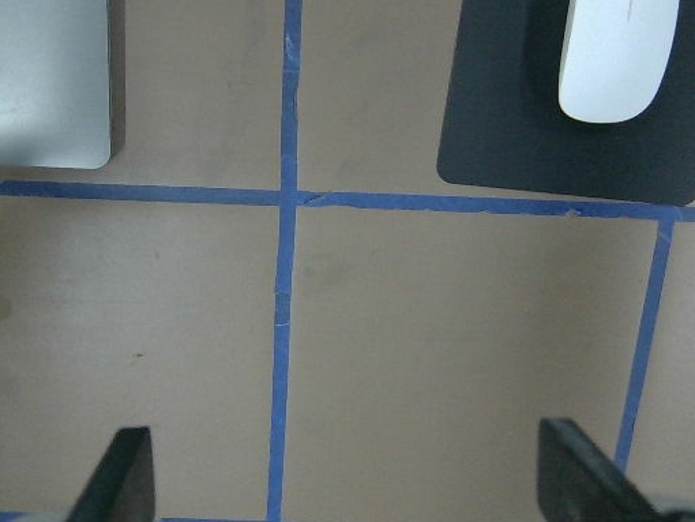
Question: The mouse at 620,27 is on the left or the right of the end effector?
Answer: right

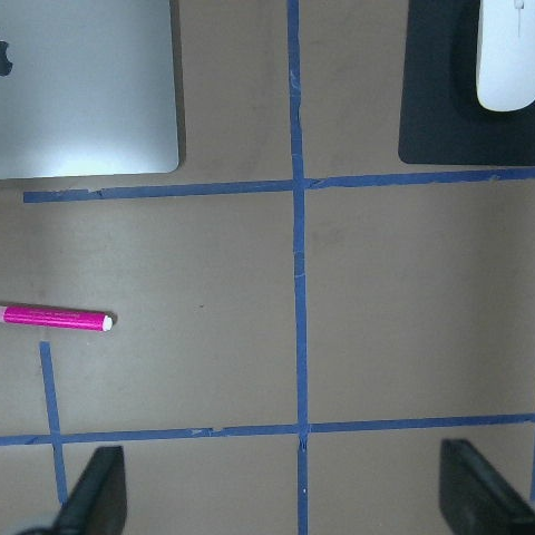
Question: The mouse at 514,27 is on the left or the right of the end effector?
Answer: right

